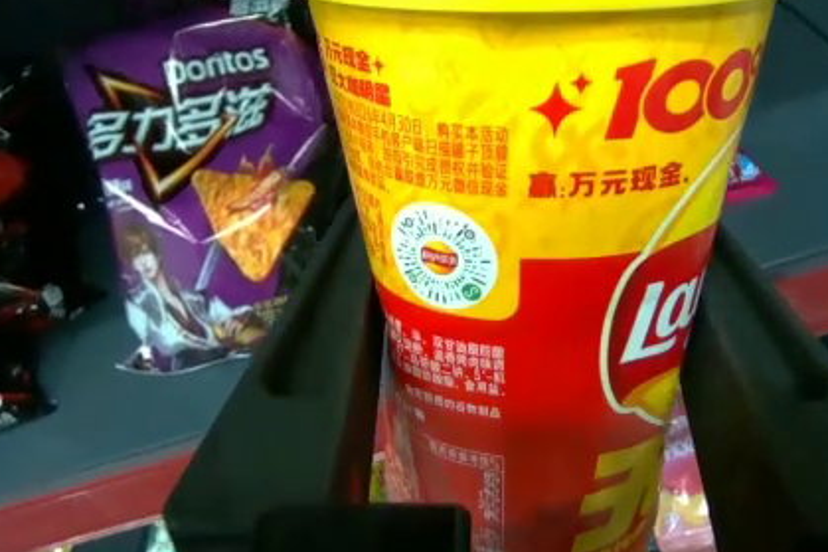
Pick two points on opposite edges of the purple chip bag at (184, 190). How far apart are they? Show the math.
Physical size ≈ 12.6 cm
Edges: (107, 205), (305, 168)
Size in the image = √((305 − 107)² + (205 − 168)²) = 201 px
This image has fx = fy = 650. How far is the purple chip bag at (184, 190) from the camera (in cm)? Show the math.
Depth = focal length × physical size ÷ size in the image = 650 × 12.6 ÷ 201 = 40.7 cm
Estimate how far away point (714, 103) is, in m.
0.069
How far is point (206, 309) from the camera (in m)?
0.402
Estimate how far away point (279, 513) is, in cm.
6.1
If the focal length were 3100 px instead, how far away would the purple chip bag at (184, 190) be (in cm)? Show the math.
Depth = focal length × physical size ÷ size in the image = 3100 × 12.6 ÷ 201 = 194.3 cm
